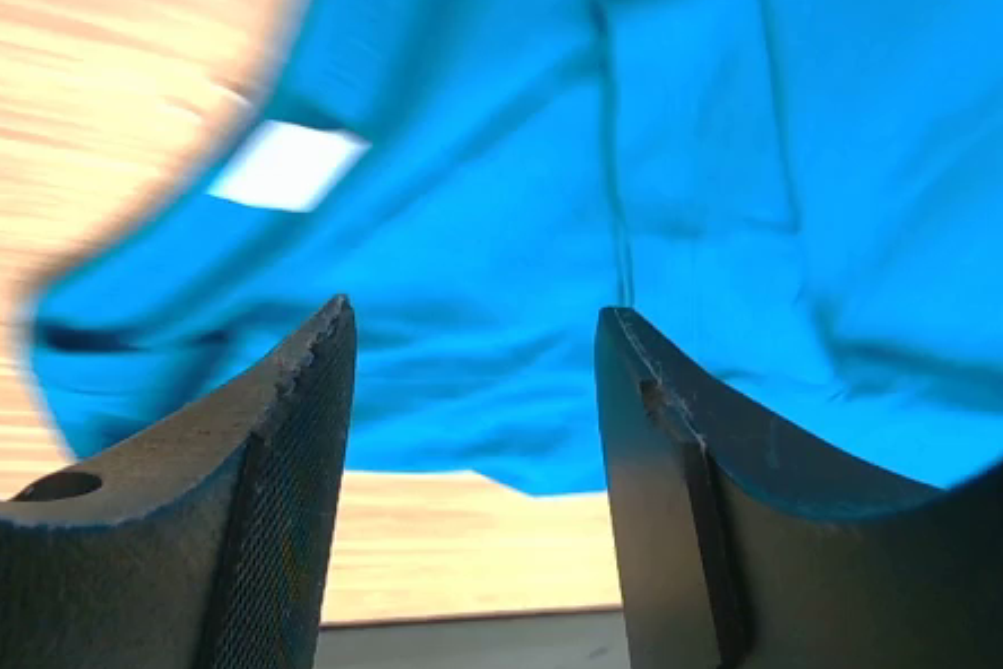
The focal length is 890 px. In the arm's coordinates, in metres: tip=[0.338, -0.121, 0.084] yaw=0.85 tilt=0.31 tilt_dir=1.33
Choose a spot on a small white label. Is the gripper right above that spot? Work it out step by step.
Small white label: at (285, 168)
Where the gripper would land: (401, 97)
Error right in the image ≈ -0.027 m
Error up in the image ≈ -0.013 m
Image right, in the arm's axes = (cos(yaw), sin(yaw)) = (cos(0.85), sin(0.85)) = (0.660, 0.751)
Image up, in the arm's axes = (-sin(yaw), cos(yaw)) = (-0.751, 0.660)
Move = error right × image right + error up × image up = -0.027 × (0.660, 0.751) + (-0.013) × (-0.751, 0.660) = (-0.008, -0.029) m
Goal = tip + move = (0.338, -0.121) + (-0.008, -0.029) = (0.330, -0.150) m
Distance to move = √((-0.008)² + (-0.029)²) = 0.030 m
Lined up (within 0.02 m)? 0.030 ≥ 0.02, so no
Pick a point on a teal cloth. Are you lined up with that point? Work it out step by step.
Teal cloth: at (766, 5)
Where the gripper would land: (401, 97)
Error right in the image ≈ 0.088 m
Error up in the image ≈ 0.011 m
Image right, in the arm's axes = (cos(yaw), sin(yaw)) = (cos(0.85), sin(0.85)) = (0.660, 0.751)
Image up, in the arm's axes = (-sin(yaw), cos(yaw)) = (-0.751, 0.660)
Move = error right × image right + error up × image up = 0.088 × (0.660, 0.751) + 0.011 × (-0.751, 0.660) = (0.050, 0.073) m
Goal = tip + move = (0.338, -0.121) + (0.050, 0.073) = (0.388, -0.048) m
Distance to move = √(0.050² + 0.073²) = 0.088 m
Lined up (within 0.02 m)? 0.088 ≥ 0.02, so no
